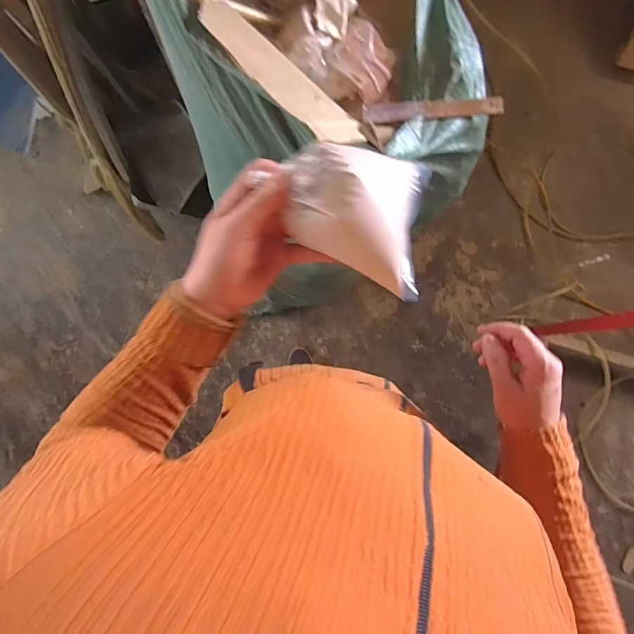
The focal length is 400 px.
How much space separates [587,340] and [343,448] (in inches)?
53.83

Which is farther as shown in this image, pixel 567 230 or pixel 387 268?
pixel 567 230

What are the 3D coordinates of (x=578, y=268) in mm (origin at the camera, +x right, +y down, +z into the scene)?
(944, -177, 1430)

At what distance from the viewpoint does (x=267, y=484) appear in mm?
214

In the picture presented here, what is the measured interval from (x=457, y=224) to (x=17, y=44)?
134.7cm

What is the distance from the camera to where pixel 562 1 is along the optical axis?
1.46 metres

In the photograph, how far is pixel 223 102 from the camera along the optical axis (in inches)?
27.31

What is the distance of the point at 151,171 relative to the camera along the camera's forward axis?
1.16 m

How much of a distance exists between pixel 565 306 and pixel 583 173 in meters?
0.48

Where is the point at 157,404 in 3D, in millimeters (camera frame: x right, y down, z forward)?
(-140, 77, 347)

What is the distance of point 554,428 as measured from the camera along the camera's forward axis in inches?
14.72

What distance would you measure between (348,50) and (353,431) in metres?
0.61

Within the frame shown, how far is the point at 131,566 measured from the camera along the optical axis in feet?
0.56

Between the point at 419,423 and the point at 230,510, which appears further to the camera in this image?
the point at 419,423

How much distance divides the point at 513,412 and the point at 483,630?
0.734ft

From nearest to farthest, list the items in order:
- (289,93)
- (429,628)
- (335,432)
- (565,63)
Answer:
(429,628)
(335,432)
(289,93)
(565,63)

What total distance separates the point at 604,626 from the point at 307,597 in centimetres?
34.1

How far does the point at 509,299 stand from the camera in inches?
56.92

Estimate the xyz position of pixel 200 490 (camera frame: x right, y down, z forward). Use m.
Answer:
(-0.061, 0.091, 0.206)

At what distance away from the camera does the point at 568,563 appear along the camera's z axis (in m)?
0.36

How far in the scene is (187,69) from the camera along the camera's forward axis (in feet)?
2.24

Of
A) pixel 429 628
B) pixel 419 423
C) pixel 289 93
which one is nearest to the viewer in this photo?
pixel 429 628

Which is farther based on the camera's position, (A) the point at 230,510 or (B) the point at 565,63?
(B) the point at 565,63
